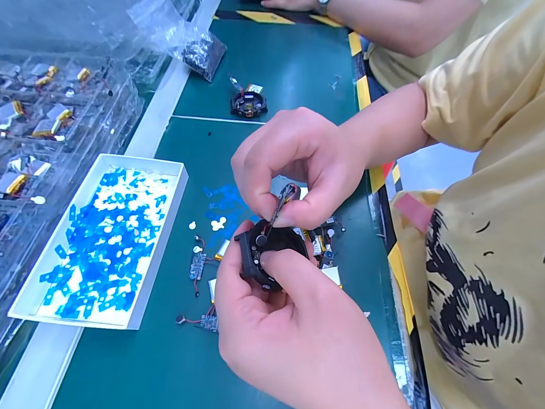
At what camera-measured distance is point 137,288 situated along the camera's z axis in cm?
23.4

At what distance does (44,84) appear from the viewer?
0.299 m

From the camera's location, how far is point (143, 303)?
227 mm

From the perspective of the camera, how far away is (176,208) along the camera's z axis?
0.915 feet

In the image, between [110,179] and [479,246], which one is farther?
[110,179]

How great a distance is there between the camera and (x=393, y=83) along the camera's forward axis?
0.623m

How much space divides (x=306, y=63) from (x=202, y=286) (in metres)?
0.515

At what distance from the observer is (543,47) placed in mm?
180

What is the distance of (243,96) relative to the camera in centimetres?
36.9

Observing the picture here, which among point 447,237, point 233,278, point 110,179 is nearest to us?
point 233,278

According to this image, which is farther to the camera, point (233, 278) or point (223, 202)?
point (223, 202)

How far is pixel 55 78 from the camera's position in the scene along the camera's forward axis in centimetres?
31.8

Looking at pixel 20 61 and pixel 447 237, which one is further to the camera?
pixel 20 61

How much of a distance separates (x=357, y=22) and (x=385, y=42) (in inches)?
2.70

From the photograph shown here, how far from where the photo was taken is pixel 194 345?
0.217m

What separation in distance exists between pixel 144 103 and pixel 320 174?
332mm

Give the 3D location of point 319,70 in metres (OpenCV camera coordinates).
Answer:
(0.105, -0.300, 0.539)

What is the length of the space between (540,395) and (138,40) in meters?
0.567

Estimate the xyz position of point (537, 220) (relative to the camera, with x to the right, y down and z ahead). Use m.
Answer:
(0.201, 0.012, 0.182)

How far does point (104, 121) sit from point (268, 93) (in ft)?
1.288

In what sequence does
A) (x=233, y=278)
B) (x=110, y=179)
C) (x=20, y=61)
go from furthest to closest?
(x=20, y=61) → (x=110, y=179) → (x=233, y=278)

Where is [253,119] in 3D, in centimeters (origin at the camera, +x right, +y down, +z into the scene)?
(-2.7, -12.4, 35.2)

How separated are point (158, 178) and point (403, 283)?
0.302 metres
